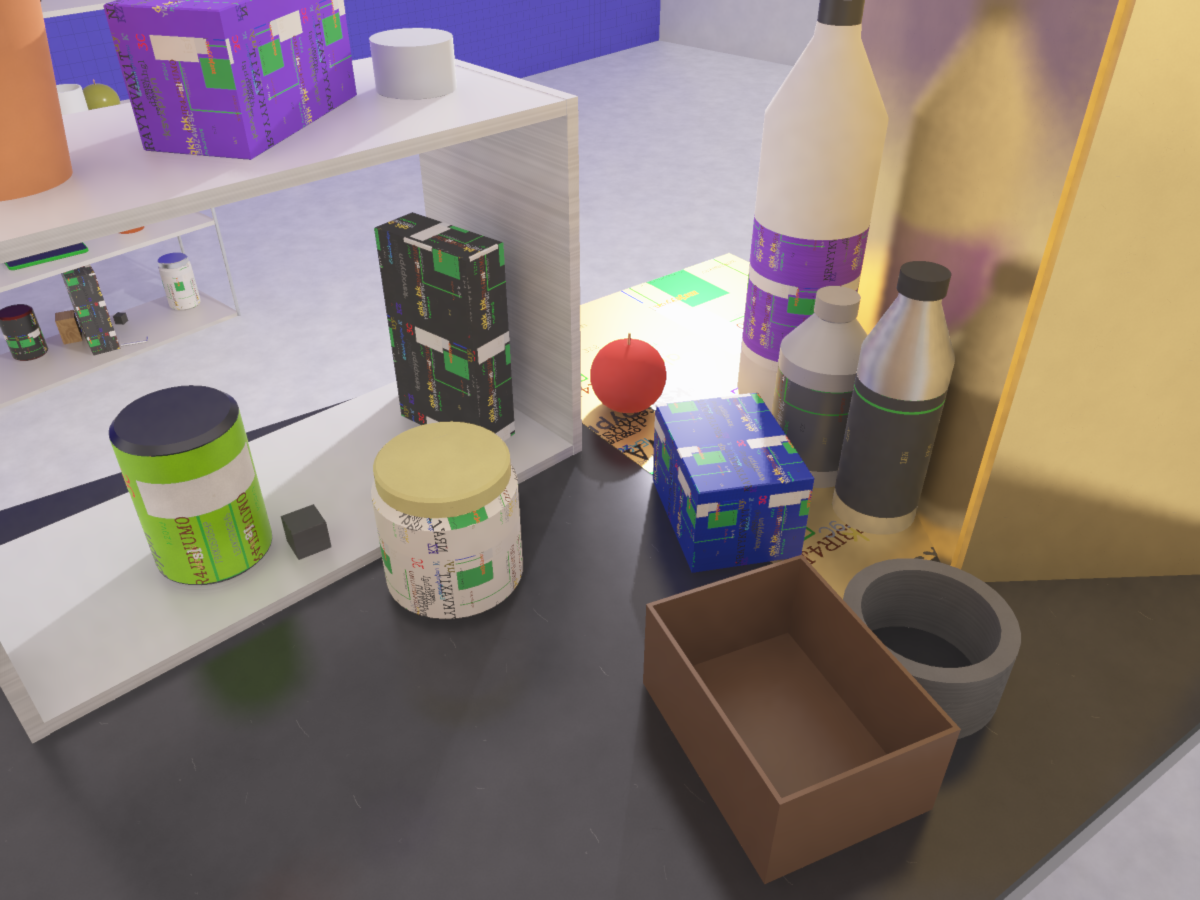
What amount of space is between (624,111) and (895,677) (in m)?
3.593

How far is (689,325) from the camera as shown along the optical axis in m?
0.905

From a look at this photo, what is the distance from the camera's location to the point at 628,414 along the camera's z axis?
77.8cm

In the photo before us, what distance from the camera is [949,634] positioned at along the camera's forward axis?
22.50 inches

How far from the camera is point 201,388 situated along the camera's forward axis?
1.925 feet

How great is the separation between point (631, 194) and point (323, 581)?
257.6cm

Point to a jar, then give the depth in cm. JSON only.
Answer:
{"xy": [448, 519], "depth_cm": 54.1}

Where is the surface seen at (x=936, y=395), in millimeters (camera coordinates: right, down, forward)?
(213, -35, 592)

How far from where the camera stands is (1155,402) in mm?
539

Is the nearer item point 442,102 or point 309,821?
point 309,821

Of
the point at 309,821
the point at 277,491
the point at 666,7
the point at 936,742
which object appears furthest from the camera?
the point at 666,7

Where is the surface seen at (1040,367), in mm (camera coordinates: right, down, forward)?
(246, -46, 521)

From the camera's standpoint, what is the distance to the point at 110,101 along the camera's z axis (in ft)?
6.470

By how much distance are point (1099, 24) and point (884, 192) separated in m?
0.287

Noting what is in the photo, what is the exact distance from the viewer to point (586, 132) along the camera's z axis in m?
3.530

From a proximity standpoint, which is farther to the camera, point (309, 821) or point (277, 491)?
point (277, 491)

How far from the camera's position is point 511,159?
64.0 centimetres

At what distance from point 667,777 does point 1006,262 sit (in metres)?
0.342
